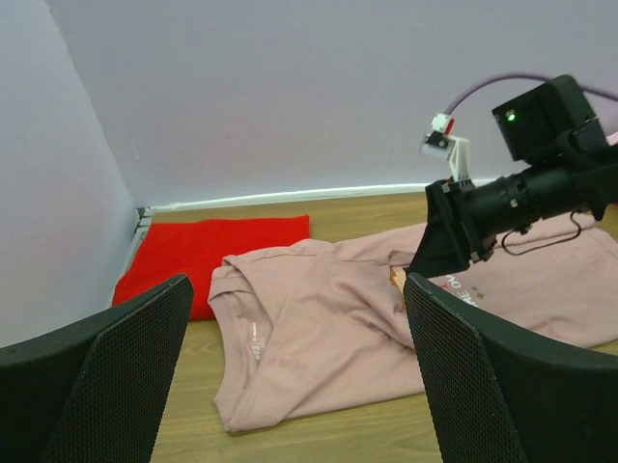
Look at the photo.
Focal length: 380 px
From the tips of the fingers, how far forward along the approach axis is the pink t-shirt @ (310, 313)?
Looks like 16.1 cm.

